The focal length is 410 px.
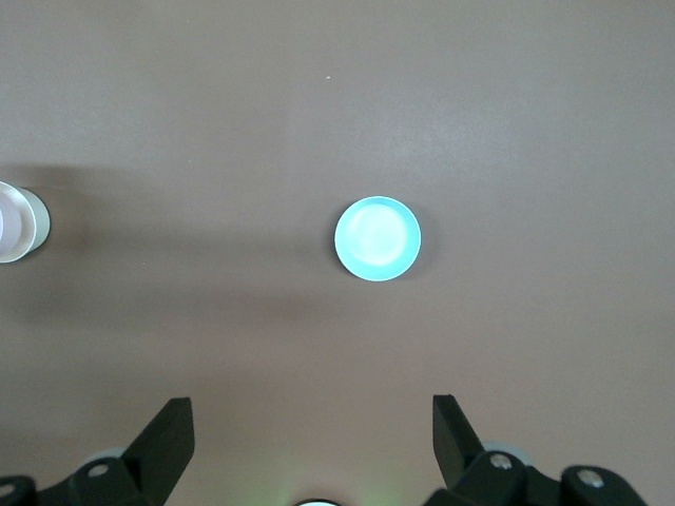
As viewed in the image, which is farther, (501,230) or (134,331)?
(134,331)

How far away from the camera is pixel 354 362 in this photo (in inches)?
25.66

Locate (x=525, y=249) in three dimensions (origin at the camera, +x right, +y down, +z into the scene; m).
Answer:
(0.276, -0.008, 0.605)

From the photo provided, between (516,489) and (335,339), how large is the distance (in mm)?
560

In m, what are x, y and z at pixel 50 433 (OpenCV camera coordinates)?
(-0.505, 0.312, 0.703)

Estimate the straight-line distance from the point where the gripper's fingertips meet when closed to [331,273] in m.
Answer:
0.465

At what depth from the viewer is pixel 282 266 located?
62.9cm

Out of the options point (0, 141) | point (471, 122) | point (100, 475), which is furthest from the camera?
point (0, 141)

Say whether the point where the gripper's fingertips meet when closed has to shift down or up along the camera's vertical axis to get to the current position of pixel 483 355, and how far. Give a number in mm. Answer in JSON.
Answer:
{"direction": "down", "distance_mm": 99}

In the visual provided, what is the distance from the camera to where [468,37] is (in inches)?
21.87

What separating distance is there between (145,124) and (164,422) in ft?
1.899

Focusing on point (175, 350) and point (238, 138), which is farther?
point (175, 350)

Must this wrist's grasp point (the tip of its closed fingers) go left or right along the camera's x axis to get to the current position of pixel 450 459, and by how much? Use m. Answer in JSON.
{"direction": "right", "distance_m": 0.045}

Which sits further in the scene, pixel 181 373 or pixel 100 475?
pixel 181 373

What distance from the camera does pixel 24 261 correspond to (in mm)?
648

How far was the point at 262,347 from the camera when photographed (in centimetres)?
65.5

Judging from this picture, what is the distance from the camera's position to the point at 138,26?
0.574m

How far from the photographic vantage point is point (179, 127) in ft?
1.959

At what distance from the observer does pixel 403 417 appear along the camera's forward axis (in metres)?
0.665

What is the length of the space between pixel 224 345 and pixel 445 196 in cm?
41.7

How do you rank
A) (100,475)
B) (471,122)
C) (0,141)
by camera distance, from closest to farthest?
1. (100,475)
2. (471,122)
3. (0,141)

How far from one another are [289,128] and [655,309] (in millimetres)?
612

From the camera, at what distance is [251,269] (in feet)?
2.074

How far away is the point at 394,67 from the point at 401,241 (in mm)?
244

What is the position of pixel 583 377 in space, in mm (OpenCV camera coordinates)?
(383, 194, 637)

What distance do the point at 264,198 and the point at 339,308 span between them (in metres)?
0.203

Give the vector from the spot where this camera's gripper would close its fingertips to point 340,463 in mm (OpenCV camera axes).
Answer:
(11, 294, 523)
